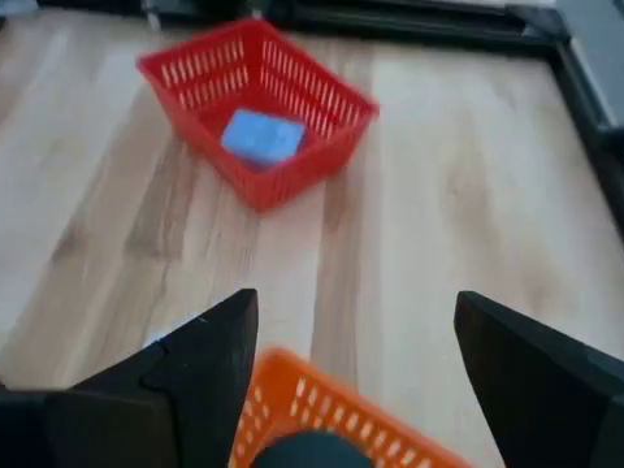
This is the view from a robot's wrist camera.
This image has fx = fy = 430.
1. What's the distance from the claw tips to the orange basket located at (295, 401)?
4.7 in
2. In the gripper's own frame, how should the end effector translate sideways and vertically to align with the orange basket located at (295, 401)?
left 0.8 in; down 3.7 in
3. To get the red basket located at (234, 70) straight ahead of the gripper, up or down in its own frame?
up
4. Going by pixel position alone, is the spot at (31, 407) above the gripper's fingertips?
no
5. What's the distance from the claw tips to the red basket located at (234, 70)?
12.5 in
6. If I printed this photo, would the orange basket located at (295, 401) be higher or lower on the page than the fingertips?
lower
